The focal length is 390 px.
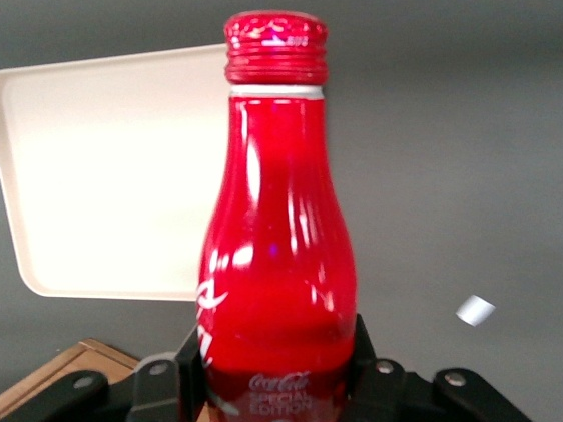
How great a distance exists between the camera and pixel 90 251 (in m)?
0.460

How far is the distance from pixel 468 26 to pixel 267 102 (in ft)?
1.012

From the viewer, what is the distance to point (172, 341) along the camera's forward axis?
46.1cm

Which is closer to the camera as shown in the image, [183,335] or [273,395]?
[273,395]

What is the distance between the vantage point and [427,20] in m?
0.336

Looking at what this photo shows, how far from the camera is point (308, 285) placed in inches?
4.54

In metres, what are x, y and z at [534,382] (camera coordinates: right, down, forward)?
(0.254, 0.172, 0.376)

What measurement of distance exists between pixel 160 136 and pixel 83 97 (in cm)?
9.9

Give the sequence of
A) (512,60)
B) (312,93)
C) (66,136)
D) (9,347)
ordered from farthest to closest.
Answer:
1. (9,347)
2. (66,136)
3. (512,60)
4. (312,93)

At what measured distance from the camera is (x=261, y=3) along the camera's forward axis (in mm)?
366

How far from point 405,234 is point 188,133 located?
9.59 inches

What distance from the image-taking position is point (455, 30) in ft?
1.092

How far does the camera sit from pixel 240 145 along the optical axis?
0.381 ft

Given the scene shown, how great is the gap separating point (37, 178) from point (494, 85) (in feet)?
1.634

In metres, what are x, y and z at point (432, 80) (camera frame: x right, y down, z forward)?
(0.139, -0.120, 0.345)

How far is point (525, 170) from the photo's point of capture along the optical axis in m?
0.342

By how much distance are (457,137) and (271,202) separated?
29.6 centimetres

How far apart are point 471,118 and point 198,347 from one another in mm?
324

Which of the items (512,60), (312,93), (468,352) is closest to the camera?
(312,93)

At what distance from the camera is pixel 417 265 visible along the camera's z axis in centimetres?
38.0

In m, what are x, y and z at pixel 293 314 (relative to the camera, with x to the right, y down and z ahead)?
(0.003, 0.030, 0.114)

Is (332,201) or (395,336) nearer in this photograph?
(332,201)

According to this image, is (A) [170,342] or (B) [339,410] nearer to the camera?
(B) [339,410]
